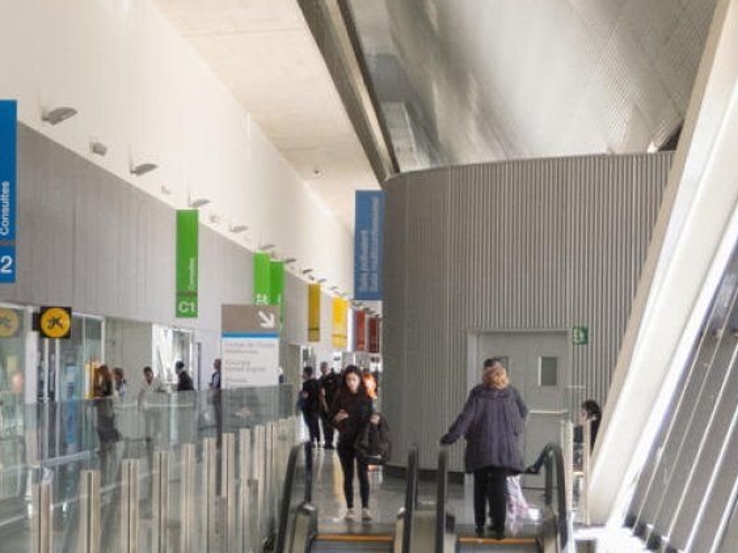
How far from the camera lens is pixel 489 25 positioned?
23.4 metres

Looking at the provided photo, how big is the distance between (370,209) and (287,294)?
5.87 metres

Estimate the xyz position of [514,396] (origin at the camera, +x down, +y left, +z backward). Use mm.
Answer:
(1195, -1446, -13775)

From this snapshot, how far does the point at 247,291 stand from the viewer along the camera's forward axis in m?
37.7

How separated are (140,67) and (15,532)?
19510 millimetres

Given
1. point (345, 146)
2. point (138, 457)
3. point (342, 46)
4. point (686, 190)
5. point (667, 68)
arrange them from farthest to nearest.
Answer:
point (345, 146) > point (342, 46) > point (667, 68) > point (686, 190) > point (138, 457)

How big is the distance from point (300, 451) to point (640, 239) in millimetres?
9866

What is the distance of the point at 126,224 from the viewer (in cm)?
2454

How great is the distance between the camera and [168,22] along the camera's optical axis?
2674 cm

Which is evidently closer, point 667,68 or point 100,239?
point 667,68

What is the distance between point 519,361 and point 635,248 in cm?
268

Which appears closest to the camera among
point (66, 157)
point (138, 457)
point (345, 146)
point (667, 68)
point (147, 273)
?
point (138, 457)

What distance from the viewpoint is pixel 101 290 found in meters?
23.1

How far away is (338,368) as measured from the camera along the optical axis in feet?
188

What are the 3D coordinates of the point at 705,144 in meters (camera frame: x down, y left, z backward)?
(-1.10, -2.83, -11.77)

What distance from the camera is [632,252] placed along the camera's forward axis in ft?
74.2

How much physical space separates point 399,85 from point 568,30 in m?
27.6

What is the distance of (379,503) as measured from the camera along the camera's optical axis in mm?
19312

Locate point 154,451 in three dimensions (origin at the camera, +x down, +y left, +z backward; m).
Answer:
(1.19, 1.47, -9.35)

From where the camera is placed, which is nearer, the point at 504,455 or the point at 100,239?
the point at 504,455

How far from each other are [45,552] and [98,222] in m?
16.5

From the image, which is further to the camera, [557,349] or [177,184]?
[177,184]

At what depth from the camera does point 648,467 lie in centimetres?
1364
